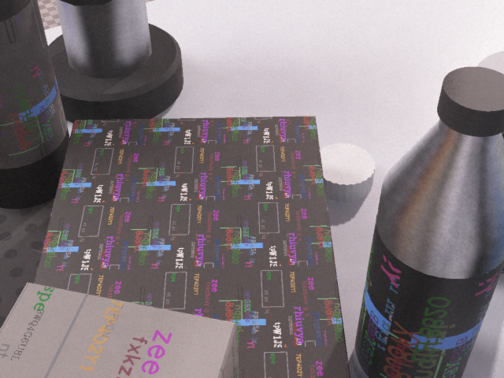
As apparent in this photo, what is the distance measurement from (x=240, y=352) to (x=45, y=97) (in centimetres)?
22.9

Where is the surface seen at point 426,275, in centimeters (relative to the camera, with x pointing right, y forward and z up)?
(7.9, 32.5, -3.9)

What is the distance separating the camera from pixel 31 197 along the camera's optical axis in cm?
51.9

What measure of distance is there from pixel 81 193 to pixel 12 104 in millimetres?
77

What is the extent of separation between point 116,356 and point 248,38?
1.672 ft

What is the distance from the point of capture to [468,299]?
0.336m

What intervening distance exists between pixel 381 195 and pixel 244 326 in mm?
102

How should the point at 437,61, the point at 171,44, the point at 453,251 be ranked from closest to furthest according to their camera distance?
the point at 453,251 < the point at 171,44 < the point at 437,61

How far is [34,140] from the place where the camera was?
1.607ft

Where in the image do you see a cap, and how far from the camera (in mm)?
(346,172), 526 mm

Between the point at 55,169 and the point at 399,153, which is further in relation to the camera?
the point at 399,153

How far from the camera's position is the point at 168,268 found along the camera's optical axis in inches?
15.82

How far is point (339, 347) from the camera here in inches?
14.35

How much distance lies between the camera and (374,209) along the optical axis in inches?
20.60

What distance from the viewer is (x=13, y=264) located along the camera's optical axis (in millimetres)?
487

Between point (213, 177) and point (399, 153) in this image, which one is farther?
point (399, 153)

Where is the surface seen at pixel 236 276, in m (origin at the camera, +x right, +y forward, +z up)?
(-0.009, 0.397, -0.049)

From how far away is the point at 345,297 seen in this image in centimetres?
46.7
